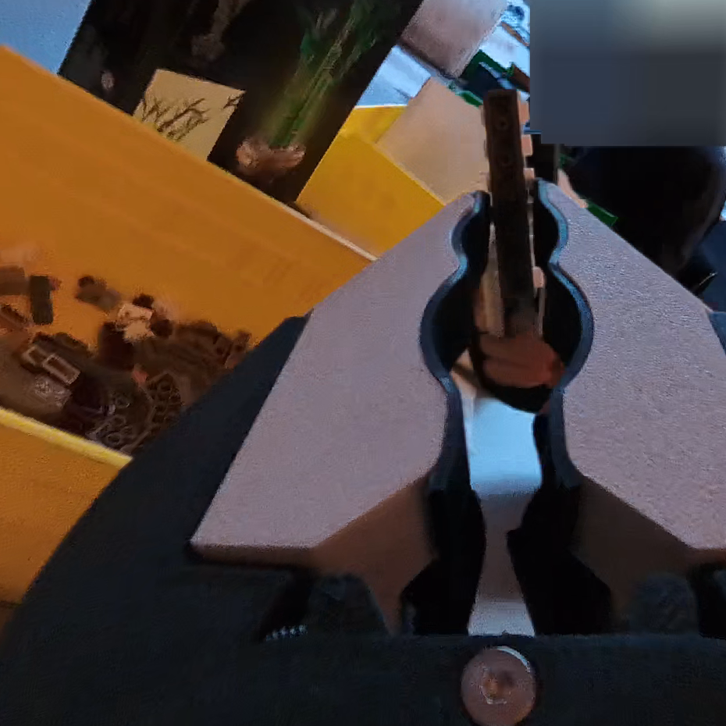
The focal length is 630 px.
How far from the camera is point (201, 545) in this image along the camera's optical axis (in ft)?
0.246

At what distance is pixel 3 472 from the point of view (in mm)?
238

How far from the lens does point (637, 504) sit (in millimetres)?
66

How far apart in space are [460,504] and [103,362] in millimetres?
330

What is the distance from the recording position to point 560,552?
16.50 inches

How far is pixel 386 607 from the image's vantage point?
8.1 centimetres

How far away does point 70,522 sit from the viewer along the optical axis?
0.833 ft

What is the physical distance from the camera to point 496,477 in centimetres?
48.2

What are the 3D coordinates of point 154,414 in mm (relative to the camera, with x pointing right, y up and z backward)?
(-95, -20, -360)

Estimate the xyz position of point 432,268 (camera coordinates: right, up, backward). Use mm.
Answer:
(12, 16, -104)

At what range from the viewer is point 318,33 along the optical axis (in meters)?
0.436

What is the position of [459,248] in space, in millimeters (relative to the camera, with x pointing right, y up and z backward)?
(18, 21, -109)

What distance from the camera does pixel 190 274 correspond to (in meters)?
0.420
